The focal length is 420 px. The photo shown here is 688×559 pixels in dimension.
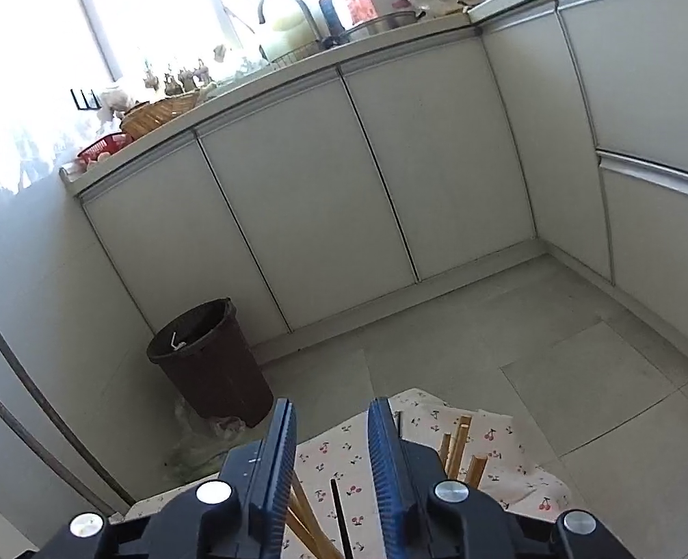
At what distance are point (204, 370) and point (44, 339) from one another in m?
0.386

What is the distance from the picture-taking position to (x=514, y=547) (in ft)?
0.205

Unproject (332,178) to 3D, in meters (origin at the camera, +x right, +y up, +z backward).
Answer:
(-0.030, 0.266, -1.086)

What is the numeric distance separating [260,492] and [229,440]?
0.961m

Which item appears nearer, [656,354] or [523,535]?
[523,535]

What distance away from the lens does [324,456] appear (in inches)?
19.72

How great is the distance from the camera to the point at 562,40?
652 mm

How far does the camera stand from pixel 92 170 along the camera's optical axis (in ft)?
3.241

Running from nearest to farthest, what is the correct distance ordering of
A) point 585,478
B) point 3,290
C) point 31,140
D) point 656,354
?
point 585,478, point 3,290, point 656,354, point 31,140

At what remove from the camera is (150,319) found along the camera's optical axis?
1180mm

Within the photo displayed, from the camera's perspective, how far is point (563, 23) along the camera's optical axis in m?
0.620

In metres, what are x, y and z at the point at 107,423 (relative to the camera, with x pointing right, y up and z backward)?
(-0.549, -0.325, -0.824)

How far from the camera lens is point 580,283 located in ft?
3.458

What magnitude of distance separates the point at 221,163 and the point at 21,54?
78.3cm

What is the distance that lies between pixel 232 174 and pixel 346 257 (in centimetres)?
38.6

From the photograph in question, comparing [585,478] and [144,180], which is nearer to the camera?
[585,478]

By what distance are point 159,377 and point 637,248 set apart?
4.124 feet

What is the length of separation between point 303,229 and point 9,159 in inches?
31.98

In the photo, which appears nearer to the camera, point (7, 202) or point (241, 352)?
point (7, 202)

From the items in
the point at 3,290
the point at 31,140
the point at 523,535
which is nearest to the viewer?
the point at 523,535

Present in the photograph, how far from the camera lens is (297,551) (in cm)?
37.8

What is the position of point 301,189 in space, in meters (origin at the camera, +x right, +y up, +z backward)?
(-0.111, 0.238, -1.089)

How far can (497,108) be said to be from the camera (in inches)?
41.21
